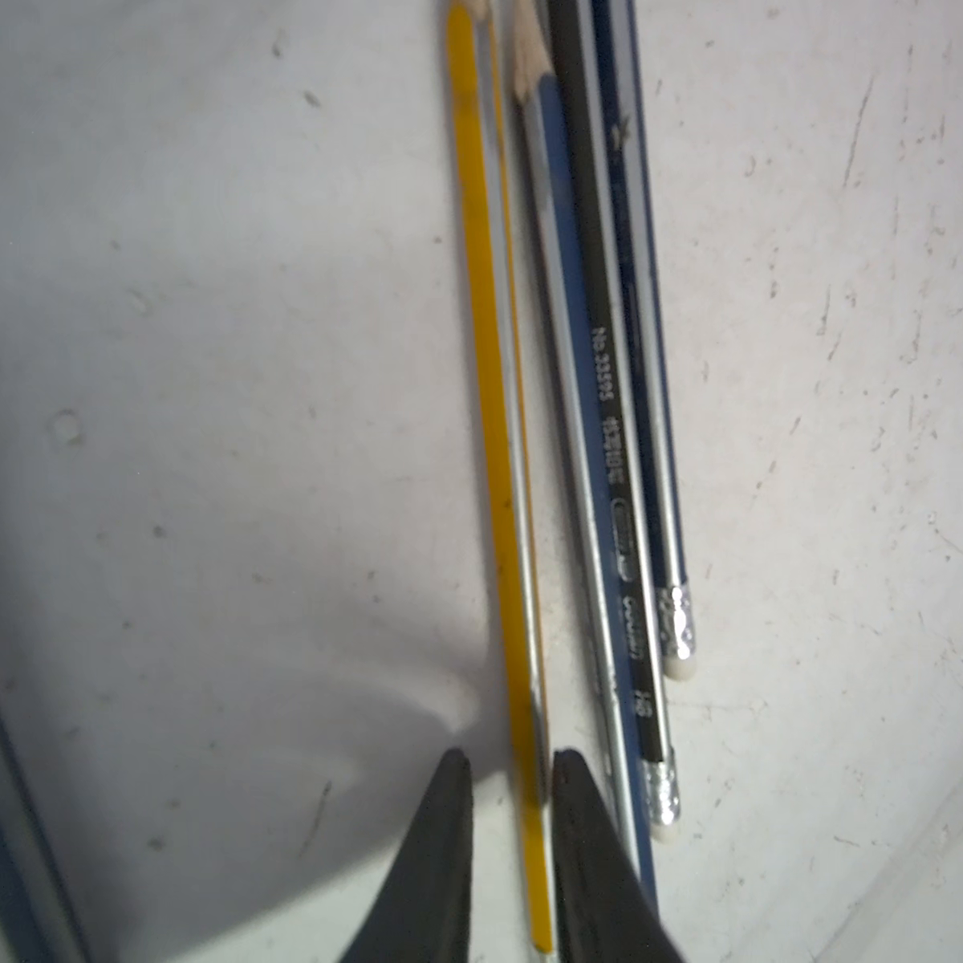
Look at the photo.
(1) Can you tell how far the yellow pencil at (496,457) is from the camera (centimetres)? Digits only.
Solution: 9.1
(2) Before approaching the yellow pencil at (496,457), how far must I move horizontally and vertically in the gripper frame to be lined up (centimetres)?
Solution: left 0.4 / up 4.9
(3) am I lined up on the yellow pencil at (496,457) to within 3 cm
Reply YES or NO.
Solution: NO
